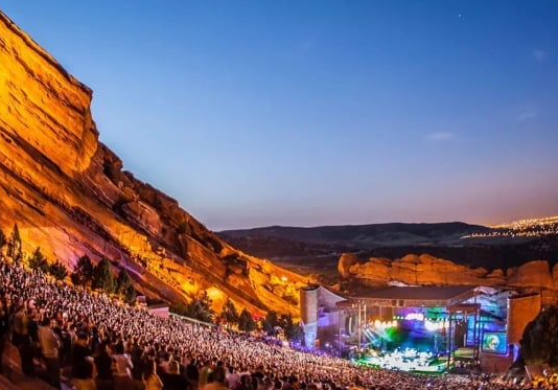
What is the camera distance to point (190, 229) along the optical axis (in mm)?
78186

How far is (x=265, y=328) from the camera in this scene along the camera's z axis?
5393 cm

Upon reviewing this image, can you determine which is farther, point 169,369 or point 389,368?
point 389,368

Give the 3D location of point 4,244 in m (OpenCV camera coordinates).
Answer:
(-21.30, 3.82, 44.70)

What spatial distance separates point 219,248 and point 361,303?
31.9 metres

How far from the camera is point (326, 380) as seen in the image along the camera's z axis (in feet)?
55.2

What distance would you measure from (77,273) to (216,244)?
113ft

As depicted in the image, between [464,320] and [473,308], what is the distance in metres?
2.26

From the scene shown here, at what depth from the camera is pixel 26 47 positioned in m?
62.4

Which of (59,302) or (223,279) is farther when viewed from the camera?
(223,279)

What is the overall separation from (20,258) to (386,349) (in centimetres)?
3003

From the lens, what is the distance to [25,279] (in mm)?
21120

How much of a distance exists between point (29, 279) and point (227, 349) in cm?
801

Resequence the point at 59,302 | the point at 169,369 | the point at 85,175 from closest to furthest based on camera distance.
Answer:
the point at 169,369, the point at 59,302, the point at 85,175

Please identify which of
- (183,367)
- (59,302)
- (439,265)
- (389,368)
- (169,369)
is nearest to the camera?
(169,369)

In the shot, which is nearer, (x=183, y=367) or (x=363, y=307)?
(x=183, y=367)

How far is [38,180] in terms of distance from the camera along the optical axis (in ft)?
189

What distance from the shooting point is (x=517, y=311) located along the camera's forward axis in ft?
155

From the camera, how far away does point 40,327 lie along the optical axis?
26.7 feet

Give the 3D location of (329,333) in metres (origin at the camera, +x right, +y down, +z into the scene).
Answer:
(4.52, 12.40, 53.11)

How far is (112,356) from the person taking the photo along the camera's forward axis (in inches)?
307

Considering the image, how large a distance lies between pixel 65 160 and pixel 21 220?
37.4 feet

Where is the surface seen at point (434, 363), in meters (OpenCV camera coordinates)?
(11.28, 12.25, 43.40)
